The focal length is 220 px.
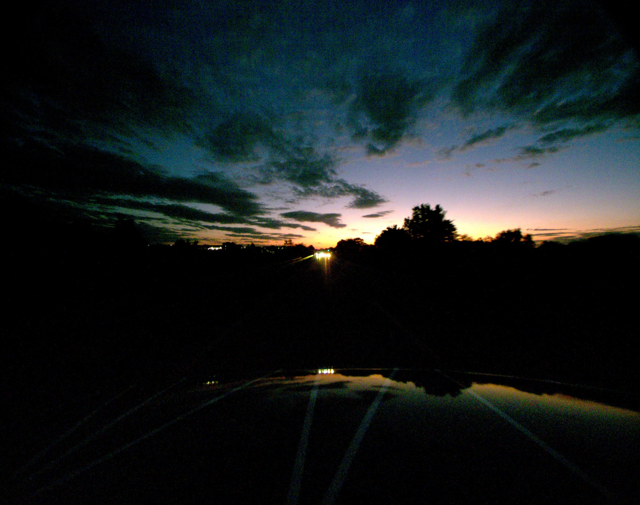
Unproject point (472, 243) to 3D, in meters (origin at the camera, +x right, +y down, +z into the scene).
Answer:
(22.24, -1.77, 33.00)

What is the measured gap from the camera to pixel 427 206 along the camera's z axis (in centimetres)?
4389

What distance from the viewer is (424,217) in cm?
4556

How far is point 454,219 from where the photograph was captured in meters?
43.1

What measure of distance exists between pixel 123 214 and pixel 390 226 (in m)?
65.4

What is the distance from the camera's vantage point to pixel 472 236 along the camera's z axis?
3298 centimetres

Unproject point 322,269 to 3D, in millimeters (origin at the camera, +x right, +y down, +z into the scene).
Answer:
(85, 1407, 22248)

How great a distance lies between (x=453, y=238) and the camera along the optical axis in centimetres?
3868

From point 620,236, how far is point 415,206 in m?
25.9

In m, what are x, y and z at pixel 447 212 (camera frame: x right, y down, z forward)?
(23.25, -7.80, 41.35)

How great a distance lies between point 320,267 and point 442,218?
28.3m

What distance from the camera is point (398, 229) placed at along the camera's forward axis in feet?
205

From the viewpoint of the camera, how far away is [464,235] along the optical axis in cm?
3364

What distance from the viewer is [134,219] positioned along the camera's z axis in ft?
151

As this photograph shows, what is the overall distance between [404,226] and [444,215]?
1211 centimetres

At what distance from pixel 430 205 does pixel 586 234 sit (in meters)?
23.6

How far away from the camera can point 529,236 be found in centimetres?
7659
